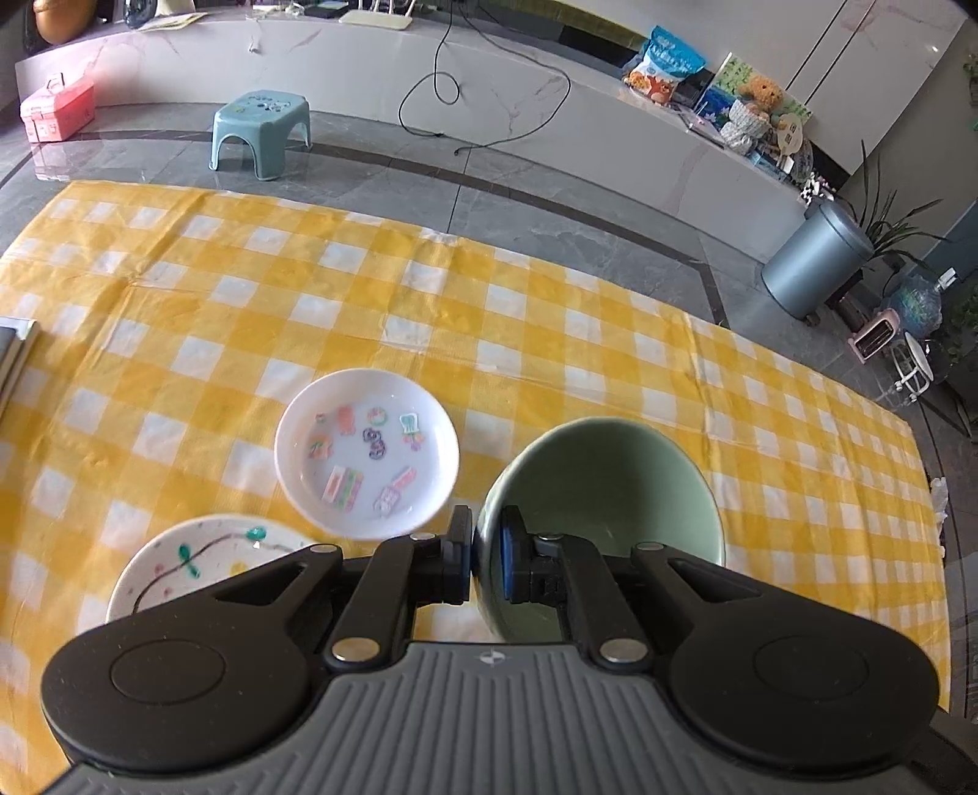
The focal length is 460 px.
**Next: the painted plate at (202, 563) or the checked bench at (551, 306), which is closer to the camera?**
Between the painted plate at (202, 563) and the checked bench, the lens is nearest to the painted plate.

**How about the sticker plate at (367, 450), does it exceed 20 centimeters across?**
No.

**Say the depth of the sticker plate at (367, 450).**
The sticker plate at (367, 450) sits 24.1 centimeters from the camera.

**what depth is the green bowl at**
The green bowl has a depth from the camera of 17.7 centimeters.

